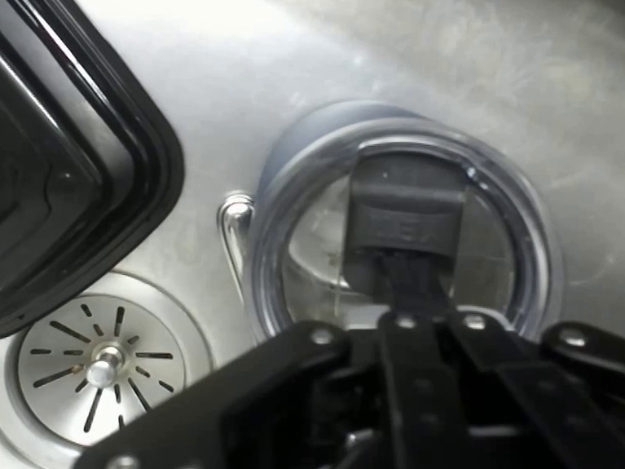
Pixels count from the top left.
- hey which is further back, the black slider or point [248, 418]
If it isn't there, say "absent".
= black slider
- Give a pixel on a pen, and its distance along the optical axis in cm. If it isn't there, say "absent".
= absent
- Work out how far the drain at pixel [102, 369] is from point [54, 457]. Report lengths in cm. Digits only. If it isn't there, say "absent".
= 5.6
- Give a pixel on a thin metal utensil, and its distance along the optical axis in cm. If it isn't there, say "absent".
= [235, 225], 26.1cm
